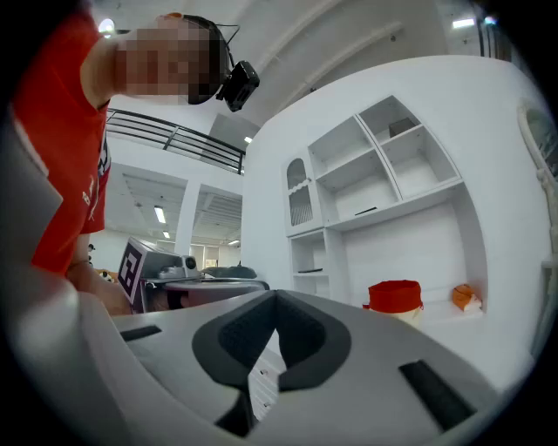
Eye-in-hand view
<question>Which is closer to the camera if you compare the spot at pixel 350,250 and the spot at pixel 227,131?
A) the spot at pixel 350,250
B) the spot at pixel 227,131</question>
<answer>A)</answer>
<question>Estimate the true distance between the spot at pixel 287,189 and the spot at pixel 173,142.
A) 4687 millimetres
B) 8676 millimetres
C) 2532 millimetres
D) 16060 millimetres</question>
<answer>C)</answer>
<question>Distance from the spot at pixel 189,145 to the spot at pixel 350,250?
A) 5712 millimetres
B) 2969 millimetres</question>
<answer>B)</answer>
